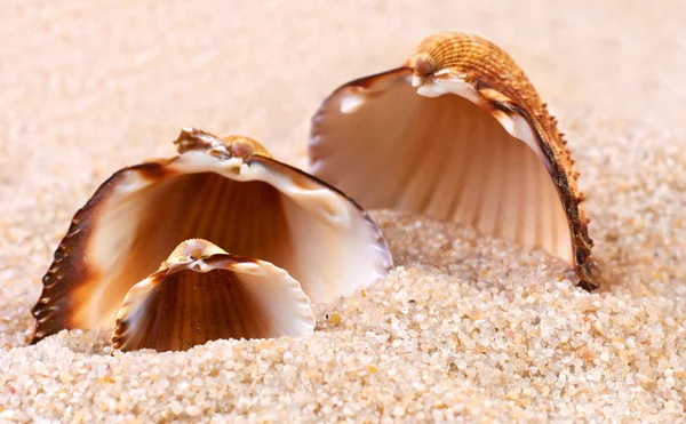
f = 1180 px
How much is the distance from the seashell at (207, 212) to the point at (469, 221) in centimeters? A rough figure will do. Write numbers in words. four centimetres
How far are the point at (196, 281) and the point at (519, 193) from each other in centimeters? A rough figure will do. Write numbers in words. four centimetres
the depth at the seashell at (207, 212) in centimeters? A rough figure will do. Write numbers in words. fifteen centimetres
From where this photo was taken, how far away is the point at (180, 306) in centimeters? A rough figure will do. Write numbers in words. fourteen centimetres
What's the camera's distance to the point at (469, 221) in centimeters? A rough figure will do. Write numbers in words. sixteen centimetres
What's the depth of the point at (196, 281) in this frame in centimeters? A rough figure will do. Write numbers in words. fourteen centimetres
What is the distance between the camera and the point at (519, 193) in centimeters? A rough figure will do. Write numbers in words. sixteen centimetres
